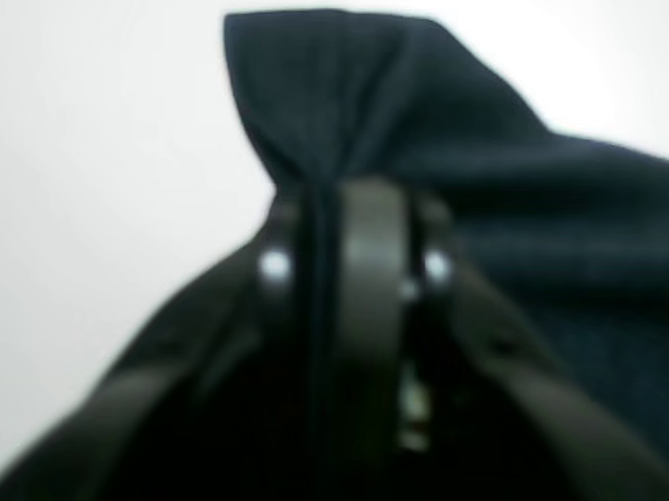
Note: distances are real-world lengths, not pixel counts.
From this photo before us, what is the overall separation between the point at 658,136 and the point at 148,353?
0.142 metres

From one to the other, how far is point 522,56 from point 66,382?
14.3cm

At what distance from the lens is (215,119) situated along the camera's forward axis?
20.5cm

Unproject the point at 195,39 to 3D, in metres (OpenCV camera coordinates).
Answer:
(-0.039, -0.060, 0.215)

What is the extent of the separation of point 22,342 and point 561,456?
164 millimetres

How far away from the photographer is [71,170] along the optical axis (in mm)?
209

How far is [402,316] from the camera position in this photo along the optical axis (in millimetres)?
99

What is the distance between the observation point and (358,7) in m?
0.208

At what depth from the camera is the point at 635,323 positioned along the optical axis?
6.11 inches

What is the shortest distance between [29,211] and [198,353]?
142 mm

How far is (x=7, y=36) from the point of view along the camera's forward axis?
0.229m

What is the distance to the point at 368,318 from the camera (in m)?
0.098

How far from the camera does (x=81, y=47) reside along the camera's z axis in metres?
0.222

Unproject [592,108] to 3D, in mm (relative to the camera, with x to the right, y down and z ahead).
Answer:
(64, -35, 185)

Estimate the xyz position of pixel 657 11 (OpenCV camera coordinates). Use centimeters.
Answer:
(8.2, -6.0, 19.1)

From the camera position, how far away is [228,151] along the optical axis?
0.660ft

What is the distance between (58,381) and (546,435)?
5.93 inches

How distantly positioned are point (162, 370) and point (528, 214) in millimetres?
106
